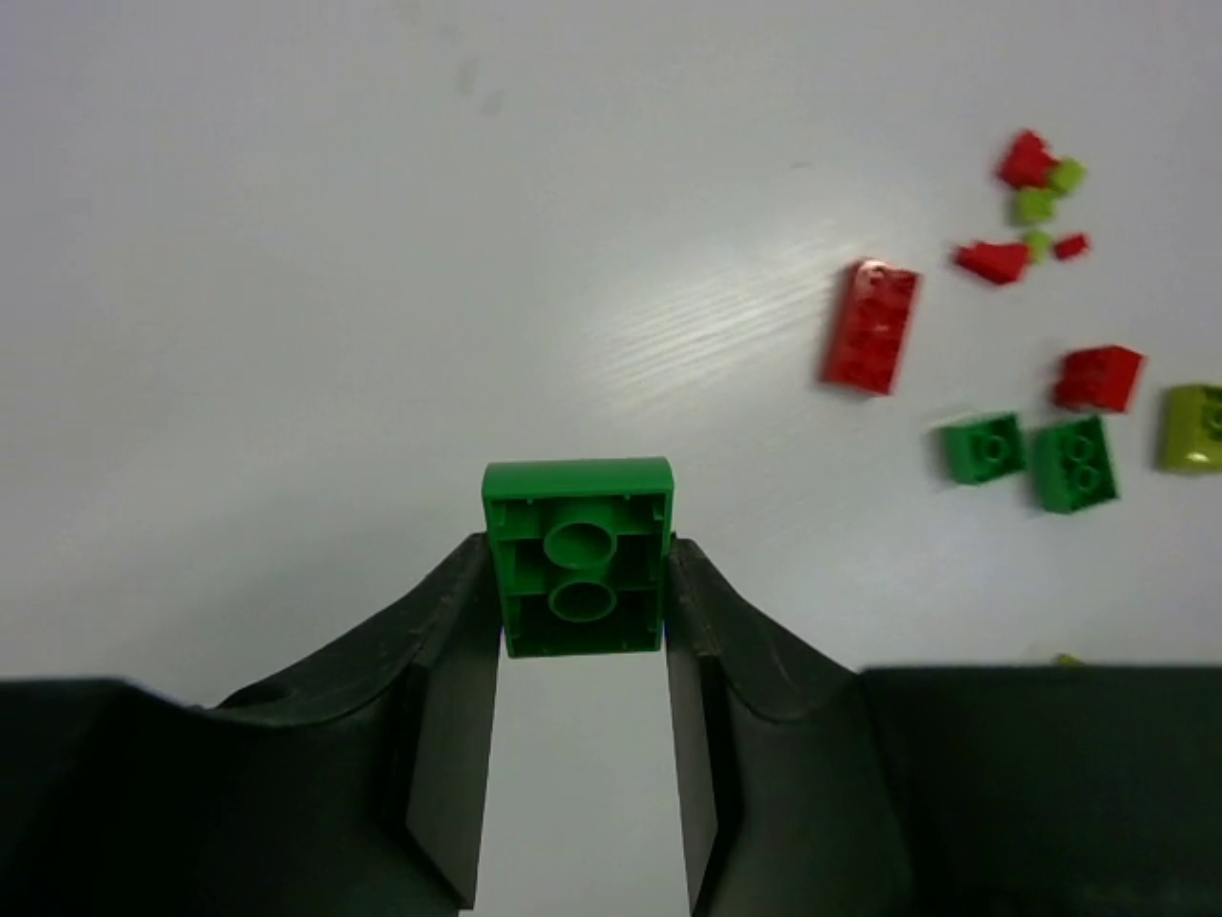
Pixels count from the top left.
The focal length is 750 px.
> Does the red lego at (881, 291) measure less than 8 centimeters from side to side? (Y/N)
Y.
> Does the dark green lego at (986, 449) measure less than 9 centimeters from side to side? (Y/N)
Y.
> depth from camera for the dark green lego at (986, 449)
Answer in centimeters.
The dark green lego at (986, 449) sits about 38.7 centimeters away.
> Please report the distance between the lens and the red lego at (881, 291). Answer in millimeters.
Depth: 370 millimeters.
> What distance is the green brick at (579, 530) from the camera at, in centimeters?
13.8 centimeters.
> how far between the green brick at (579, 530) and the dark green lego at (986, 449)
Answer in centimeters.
Estimated: 31.9 centimeters.
